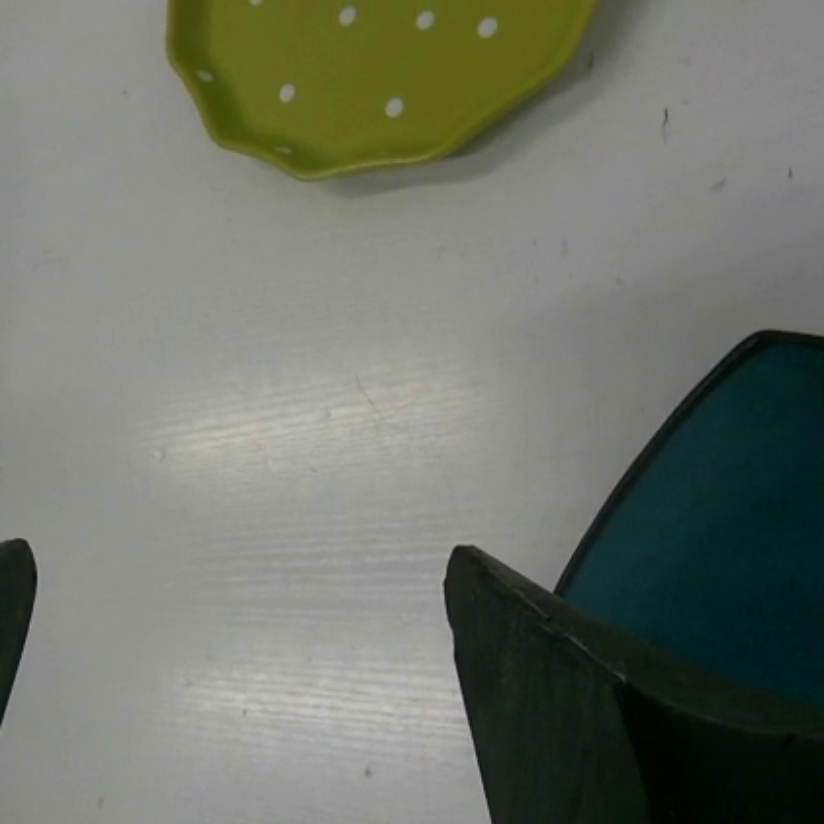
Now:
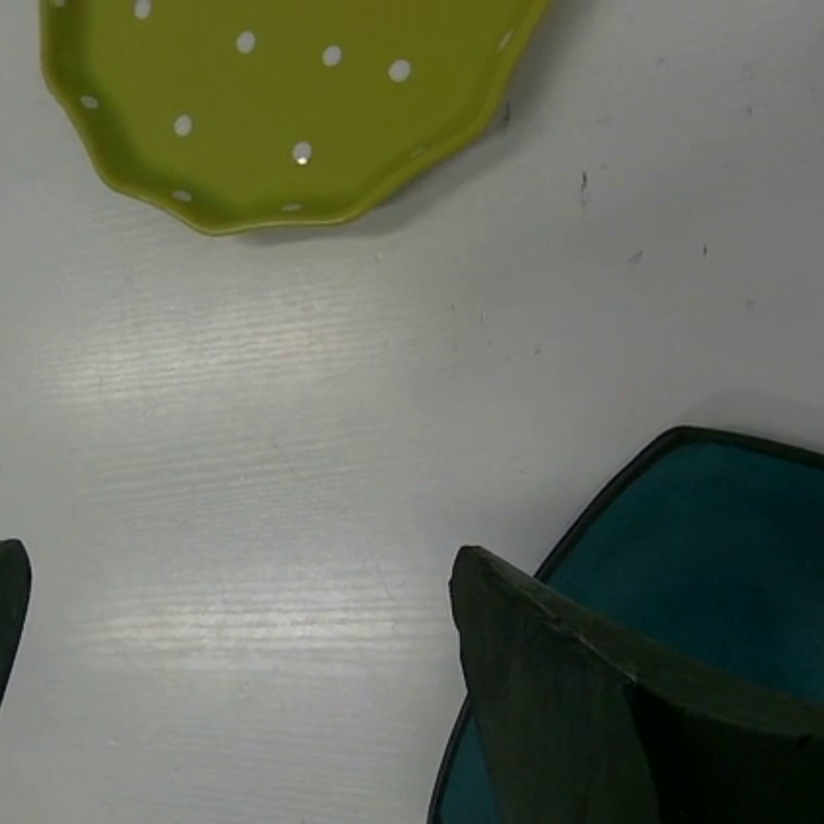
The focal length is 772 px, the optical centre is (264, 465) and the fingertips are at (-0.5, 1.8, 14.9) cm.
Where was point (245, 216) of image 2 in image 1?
[339, 161]
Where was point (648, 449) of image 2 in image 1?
[726, 359]
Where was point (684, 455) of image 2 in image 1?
[765, 362]
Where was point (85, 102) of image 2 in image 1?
[201, 76]
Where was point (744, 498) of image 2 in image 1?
out of view
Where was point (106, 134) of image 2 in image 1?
[218, 101]
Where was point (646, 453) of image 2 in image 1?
[724, 364]
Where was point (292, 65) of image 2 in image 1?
[388, 32]
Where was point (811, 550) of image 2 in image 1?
out of view
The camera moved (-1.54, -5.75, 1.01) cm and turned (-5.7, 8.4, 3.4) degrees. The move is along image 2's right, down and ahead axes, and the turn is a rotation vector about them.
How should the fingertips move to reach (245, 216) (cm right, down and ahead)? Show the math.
In image 1: (339, 161)
Lens distortion: small
Without the rotation = (339, 161) rotated by (5.7, -8.4, -3.4) degrees = (205, 68)
Parallax in y = 68 − 216 = -148 px
Pixels from centre = 68 − 465 = -397 px
Depth = (focal length × move down − pixels from centre × move ahead) / parallax = (772 × (-5.75) − (-397) × 1.01) / (-148) = (-4439 − (-400.97)) / (-148) = -4038.03 / (-148) = 27.3 cm
Right of the camera = (x − centre x) × depth / focal length = (245 − 264) × 27.3 / 772 = -0.7 cm
Down from the camera = (y − centre y) × depth / focal length = (216 − 465) × 27.3 / 772 = -8.8 cm
Offset = (right, down, depth) − fingertips = (-0.7, -8.8, 27.3) − (-0.5, 1.8, 14.9) = (-0.2, -10.6, 12.4) cm
Between the fingers? no
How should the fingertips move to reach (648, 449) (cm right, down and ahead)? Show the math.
In image 1: (726, 359)
Lens distortion: small
Without the rotation = (726, 359) rotated by (5.7, -8.4, -3.4) degrees = (582, 267)
Parallax in y = 267 − 449 = -182 px
Pixels from centre = 267 − 465 = -198 px
Depth = (focal length × move down − pixels from centre × move ahead) / parallax = (772 × (-5.75) − (-198) × 1.01) / (-182) = (-4439 − (-199.98)) / (-182) = -4239.02 / (-182) = 23.3 cm
Right of the camera = (x − centre x) × depth / focal length = (648 − 264) × 23.3 / 772 = 11.6 cm
Down from the camera = (y − centre y) × depth / focal length = (449 − 465) × 23.3 / 772 = -0.5 cm
Offset = (right, down, depth) − fingertips = (11.6, -0.5, 23.3) − (-0.5, 1.8, 14.9) = (12.1, -2.3, 8.4) cm
Between the fingers? no
